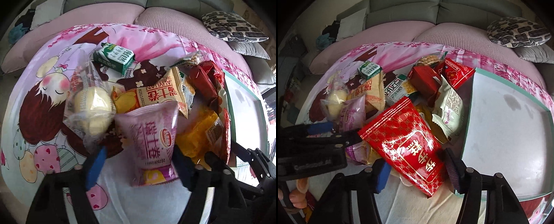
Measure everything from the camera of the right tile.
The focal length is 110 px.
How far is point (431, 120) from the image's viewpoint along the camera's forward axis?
0.127 m

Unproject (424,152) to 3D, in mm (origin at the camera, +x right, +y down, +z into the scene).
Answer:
(6, 32, 105)

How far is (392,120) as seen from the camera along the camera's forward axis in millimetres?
91

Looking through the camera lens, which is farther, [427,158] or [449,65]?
[449,65]

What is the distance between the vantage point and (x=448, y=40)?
31.8 cm

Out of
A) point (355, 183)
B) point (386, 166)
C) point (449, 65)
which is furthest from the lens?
point (449, 65)

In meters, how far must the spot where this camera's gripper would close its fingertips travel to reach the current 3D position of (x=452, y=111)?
0.067

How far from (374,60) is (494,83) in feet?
1.073

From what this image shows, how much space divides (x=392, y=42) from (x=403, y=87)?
33.1 cm

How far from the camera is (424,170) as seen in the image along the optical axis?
0.105 metres

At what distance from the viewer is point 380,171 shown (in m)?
0.075

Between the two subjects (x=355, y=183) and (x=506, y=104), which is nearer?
(x=355, y=183)

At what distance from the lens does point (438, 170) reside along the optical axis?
114 mm

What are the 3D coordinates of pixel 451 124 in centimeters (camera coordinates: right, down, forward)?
(4.3, 0.3, 13.1)

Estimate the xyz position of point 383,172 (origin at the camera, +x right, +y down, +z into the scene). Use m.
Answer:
(-0.029, 0.044, 0.079)

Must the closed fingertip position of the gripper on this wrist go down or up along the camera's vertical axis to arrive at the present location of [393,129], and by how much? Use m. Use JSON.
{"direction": "up", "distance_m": 0.029}

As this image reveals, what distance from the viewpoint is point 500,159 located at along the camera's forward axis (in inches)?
4.87

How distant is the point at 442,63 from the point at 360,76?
0.216 m

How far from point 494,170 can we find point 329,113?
29.6cm

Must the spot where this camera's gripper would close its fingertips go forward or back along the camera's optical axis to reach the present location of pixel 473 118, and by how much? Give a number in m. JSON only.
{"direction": "forward", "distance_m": 0.031}

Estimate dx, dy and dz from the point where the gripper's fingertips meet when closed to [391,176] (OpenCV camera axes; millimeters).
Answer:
(-39, 42, 4)

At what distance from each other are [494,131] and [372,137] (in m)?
0.180

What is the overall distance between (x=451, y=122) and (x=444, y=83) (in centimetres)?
5.6

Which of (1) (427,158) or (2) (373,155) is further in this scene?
(2) (373,155)

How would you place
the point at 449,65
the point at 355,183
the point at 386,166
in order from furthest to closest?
1. the point at 449,65
2. the point at 386,166
3. the point at 355,183

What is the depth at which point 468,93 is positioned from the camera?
18.2cm

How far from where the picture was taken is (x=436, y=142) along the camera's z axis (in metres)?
0.113
